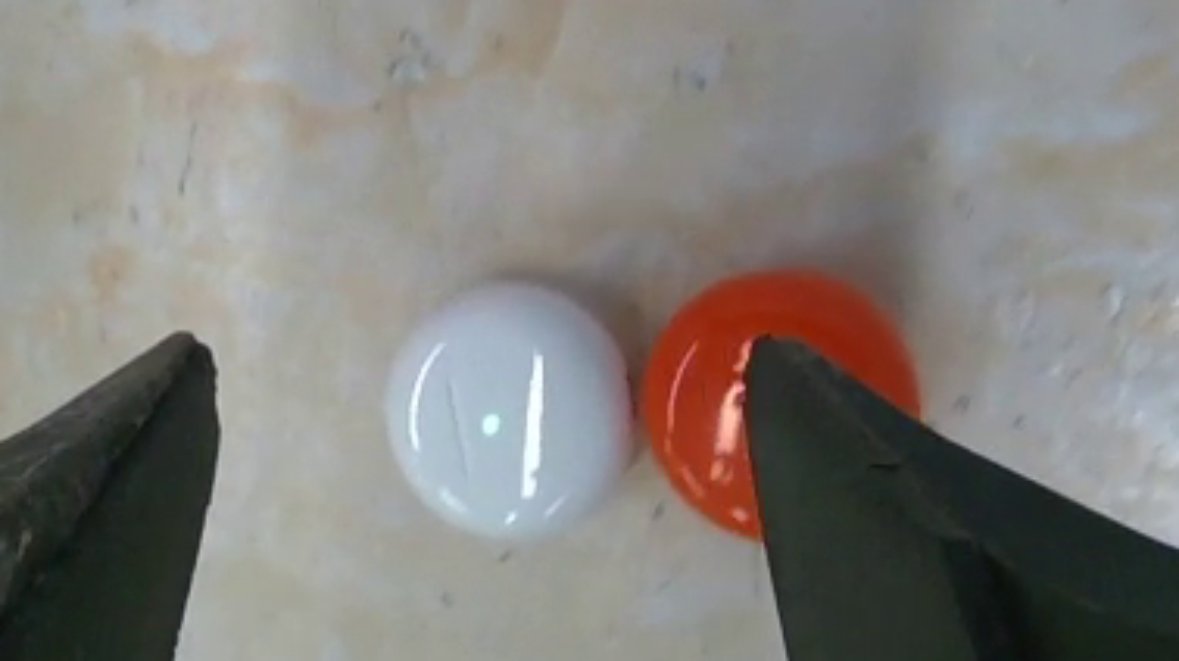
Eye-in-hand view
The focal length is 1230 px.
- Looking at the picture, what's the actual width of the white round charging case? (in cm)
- 4.7 centimetres.
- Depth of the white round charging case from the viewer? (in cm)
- 22.6 centimetres.
